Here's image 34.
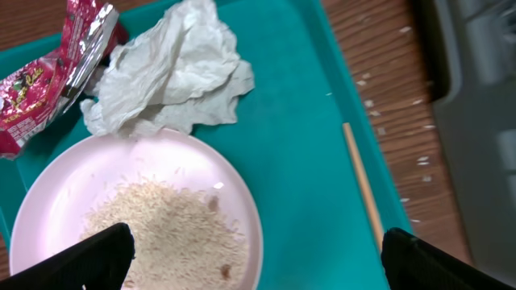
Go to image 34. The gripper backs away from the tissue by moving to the right.
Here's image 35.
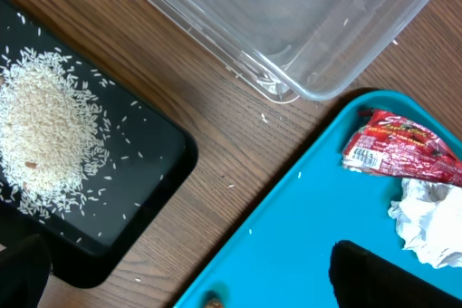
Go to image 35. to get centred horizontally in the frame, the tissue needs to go left.
